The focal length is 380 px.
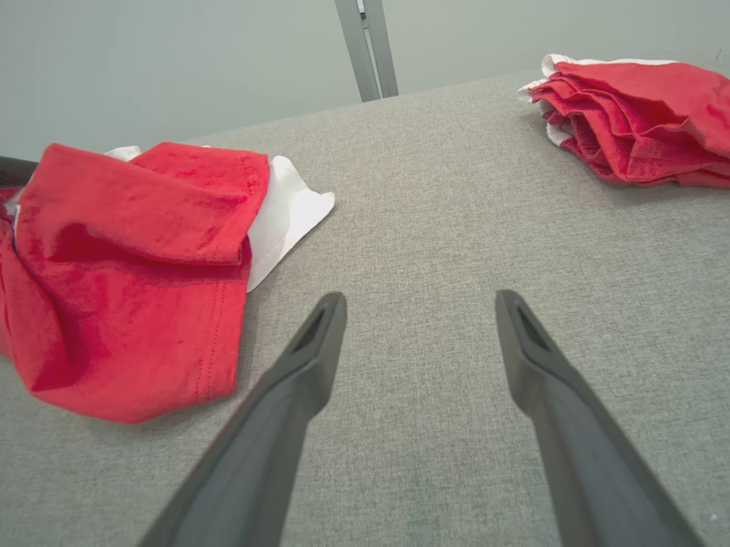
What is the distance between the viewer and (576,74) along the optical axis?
255 mm

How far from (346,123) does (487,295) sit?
27.4cm

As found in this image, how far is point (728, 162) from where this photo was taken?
0.628ft

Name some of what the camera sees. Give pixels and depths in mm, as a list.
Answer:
- garment (125, 266): 240 mm

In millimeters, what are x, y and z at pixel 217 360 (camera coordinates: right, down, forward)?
(-75, 45, 201)

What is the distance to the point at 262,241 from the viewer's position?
26.0cm

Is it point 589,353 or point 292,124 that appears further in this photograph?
point 292,124

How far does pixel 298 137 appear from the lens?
39.7 cm

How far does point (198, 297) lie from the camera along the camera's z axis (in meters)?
0.23

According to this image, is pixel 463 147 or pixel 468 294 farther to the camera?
pixel 463 147

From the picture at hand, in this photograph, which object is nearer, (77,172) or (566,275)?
(566,275)

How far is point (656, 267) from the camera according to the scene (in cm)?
18.9

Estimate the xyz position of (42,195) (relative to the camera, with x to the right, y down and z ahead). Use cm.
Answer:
(-18.8, -4.6, 23.3)

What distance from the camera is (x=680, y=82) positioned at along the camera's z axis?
0.824 ft

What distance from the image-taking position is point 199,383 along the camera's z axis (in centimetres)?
19.5

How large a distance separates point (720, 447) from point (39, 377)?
1.031 ft

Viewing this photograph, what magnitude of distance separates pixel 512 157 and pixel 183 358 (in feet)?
0.85

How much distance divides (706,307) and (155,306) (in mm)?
300
